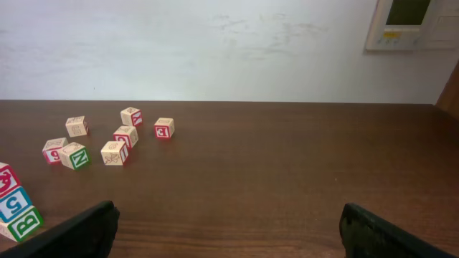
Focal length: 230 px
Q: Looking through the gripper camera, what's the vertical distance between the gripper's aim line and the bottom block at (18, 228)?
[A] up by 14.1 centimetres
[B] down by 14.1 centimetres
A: B
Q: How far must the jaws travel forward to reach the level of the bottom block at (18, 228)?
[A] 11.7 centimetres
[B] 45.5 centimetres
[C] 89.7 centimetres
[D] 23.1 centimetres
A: A
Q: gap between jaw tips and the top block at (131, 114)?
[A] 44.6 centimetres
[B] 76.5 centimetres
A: A
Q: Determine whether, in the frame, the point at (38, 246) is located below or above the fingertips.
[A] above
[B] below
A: B
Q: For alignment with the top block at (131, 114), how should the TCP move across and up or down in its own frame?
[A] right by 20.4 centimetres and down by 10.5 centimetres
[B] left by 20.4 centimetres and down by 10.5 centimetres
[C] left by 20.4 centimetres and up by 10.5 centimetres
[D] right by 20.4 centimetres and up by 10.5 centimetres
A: B
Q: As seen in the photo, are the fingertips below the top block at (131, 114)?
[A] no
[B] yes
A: B
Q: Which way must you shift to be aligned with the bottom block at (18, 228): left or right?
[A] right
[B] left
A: B
